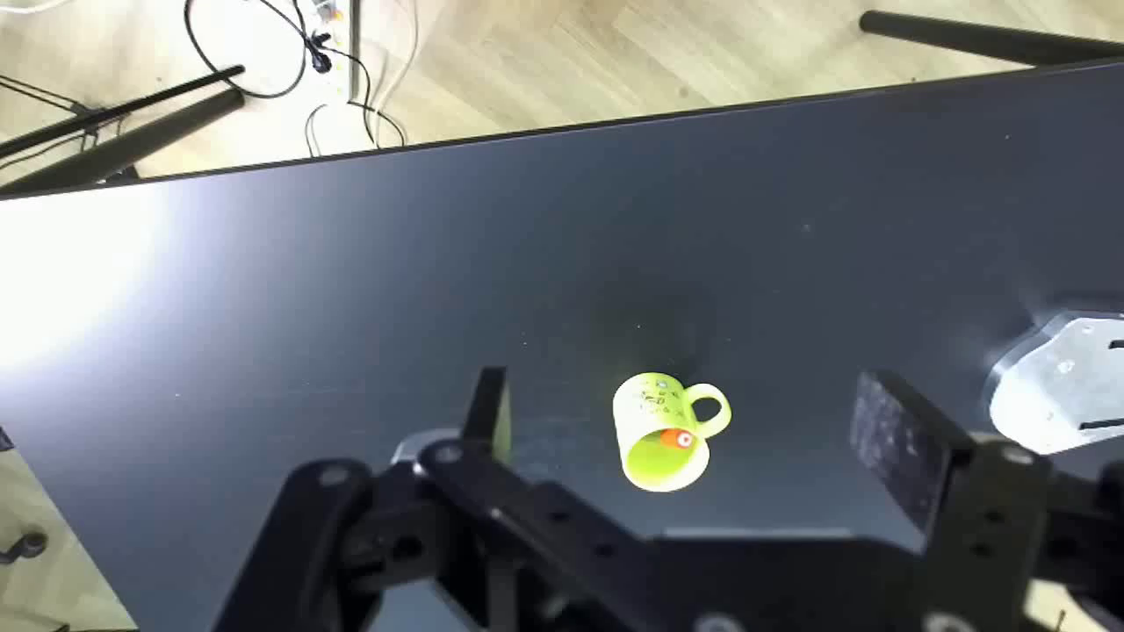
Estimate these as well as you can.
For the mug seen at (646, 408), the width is 10.1 cm.
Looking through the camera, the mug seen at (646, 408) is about 65.4 cm away.
